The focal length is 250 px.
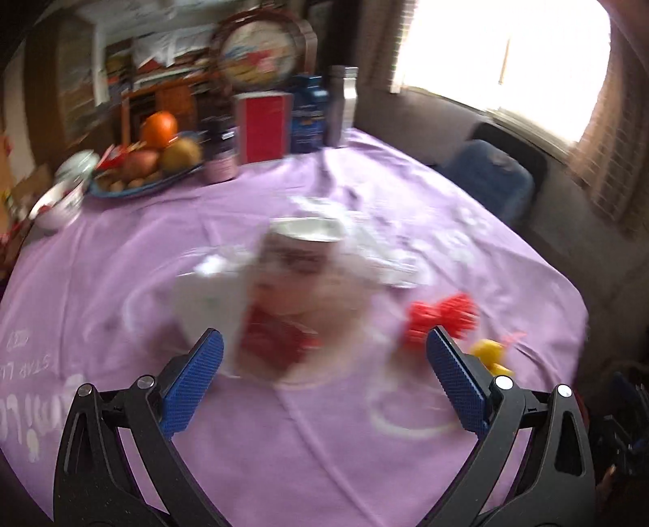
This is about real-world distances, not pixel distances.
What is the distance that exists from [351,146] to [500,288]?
1.611 ft

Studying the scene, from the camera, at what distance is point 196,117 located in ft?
3.222

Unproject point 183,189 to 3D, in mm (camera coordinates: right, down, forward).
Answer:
(-244, -120, 369)

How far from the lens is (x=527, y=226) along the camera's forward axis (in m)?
0.875

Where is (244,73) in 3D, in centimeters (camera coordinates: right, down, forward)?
(-18.6, -42.9, 43.9)

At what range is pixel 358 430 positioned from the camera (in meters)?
0.158

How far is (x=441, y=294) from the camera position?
0.267 m

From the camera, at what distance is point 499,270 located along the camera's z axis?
305mm

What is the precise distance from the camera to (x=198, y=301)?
0.179 meters

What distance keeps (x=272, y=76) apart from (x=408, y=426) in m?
0.687

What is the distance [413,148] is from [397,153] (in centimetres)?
91.4

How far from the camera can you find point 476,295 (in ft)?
0.882

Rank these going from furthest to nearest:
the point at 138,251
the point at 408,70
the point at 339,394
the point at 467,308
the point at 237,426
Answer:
the point at 408,70, the point at 138,251, the point at 467,308, the point at 339,394, the point at 237,426

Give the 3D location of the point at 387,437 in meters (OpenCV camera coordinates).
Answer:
(0.048, 0.139, 0.154)

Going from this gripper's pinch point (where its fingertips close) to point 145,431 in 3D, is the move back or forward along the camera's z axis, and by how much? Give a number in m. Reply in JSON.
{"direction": "back", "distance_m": 0.090}

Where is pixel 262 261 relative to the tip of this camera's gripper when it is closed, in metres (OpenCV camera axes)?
(-0.048, -0.033, 0.057)

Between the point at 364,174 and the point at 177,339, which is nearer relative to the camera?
the point at 177,339

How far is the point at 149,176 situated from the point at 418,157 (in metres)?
1.360

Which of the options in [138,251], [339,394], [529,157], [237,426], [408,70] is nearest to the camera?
[237,426]

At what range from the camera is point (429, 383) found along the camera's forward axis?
0.621ft

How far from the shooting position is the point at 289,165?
1.546 feet

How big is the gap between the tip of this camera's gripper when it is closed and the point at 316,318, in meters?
0.103

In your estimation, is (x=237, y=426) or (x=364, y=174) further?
(x=364, y=174)

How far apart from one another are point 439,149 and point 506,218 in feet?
1.904

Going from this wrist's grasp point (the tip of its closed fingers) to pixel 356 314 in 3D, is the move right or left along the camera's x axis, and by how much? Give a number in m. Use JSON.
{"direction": "right", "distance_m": 0.031}

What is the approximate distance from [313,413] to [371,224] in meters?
0.260

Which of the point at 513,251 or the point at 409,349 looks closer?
the point at 409,349
